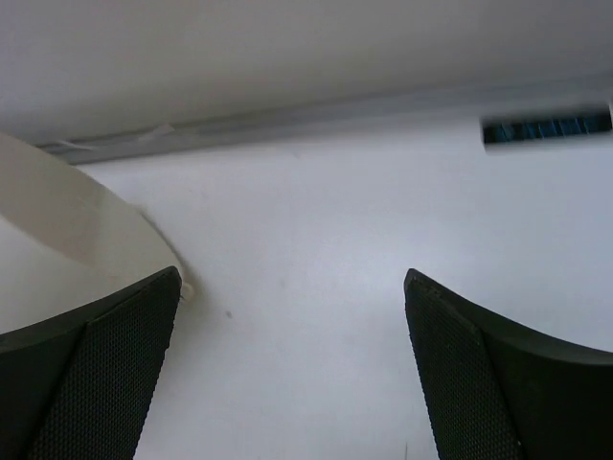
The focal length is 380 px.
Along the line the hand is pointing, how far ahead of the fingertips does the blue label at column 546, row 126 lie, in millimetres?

About 228 millimetres

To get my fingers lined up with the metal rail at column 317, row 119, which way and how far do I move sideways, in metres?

Right: 0.017 metres

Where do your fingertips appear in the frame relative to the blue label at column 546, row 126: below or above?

Below

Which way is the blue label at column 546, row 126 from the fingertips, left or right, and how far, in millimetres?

Right: 236 millimetres

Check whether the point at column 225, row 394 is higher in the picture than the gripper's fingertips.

Nope

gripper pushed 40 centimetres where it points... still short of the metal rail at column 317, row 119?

Nope

